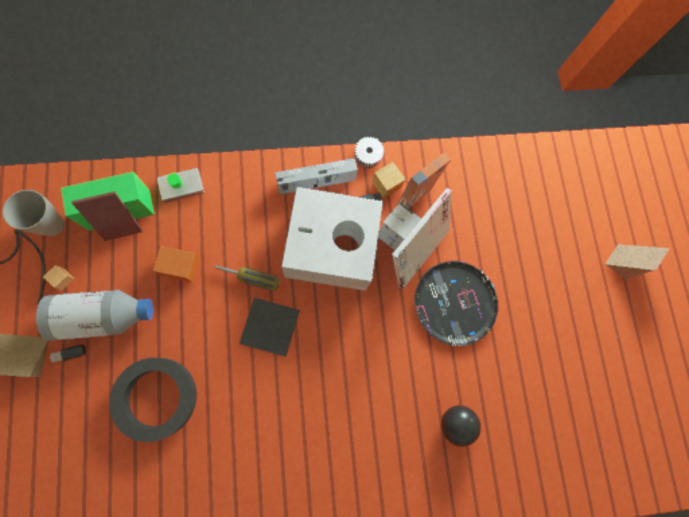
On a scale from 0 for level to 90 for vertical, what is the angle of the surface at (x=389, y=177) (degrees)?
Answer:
1 degree.
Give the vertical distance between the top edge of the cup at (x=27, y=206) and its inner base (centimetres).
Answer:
6.9 centimetres.
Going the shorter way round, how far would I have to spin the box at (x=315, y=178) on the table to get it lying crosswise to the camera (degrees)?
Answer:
13 degrees.
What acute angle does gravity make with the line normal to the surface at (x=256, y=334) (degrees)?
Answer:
0 degrees.
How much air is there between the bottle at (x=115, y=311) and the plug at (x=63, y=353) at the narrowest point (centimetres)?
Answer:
1.3 centimetres.
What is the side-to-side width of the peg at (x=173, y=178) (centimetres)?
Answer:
1.9 centimetres.
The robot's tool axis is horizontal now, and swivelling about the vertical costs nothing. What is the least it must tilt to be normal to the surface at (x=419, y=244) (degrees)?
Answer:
18 degrees.
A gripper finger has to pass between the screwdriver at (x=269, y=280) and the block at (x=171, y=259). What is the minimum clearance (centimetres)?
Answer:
2.8 centimetres.
